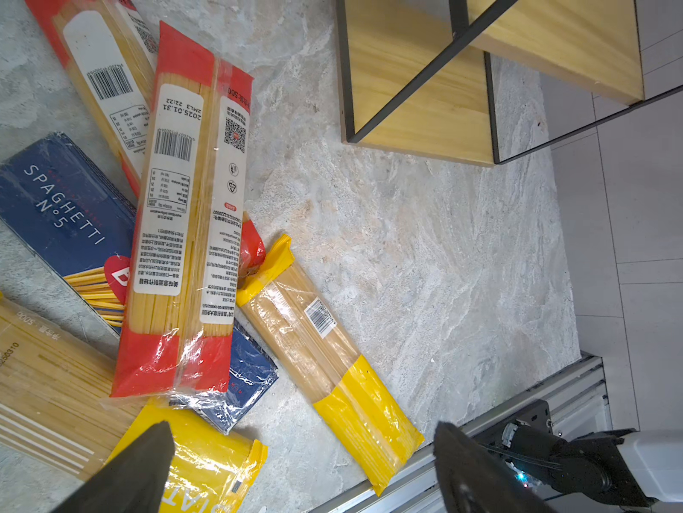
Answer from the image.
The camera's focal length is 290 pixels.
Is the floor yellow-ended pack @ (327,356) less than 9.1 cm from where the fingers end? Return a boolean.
False
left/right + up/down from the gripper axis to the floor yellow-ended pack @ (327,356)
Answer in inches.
Right by 0.9 in, down by 5.4 in
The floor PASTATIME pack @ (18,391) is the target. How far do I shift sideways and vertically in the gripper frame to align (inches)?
Left by 8.3 in, down by 3.2 in
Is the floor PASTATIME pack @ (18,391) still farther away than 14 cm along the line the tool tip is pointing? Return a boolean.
False
